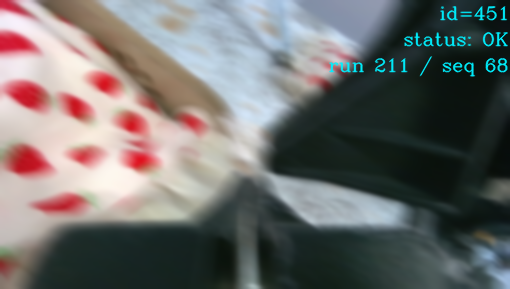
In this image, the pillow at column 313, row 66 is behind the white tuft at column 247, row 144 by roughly 0.273 m.
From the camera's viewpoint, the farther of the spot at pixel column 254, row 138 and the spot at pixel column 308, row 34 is the spot at pixel column 308, row 34.
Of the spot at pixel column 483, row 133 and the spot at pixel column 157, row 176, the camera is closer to the spot at pixel column 483, row 133.
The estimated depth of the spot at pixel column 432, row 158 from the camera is 0.105 m.
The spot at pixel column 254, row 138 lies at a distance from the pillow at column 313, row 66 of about 0.311 m.
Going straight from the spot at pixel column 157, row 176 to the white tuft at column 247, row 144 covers 0.062 m.
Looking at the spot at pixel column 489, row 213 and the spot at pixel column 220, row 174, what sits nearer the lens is the spot at pixel column 220, row 174.
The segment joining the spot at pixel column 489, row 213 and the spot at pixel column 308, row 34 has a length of 0.388 m.
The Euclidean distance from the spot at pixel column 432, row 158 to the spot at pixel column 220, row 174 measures 0.119 m.
